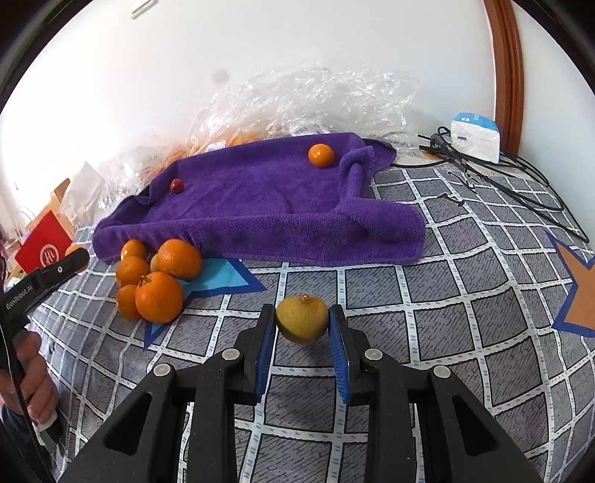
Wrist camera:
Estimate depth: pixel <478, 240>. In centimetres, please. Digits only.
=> 14.5
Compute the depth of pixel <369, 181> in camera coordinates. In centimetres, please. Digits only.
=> 20.9
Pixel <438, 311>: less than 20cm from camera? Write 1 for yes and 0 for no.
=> 1
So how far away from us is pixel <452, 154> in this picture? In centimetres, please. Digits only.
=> 26.8
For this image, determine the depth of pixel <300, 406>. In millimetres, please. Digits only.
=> 101
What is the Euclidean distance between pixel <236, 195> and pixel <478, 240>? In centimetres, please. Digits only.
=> 26.1
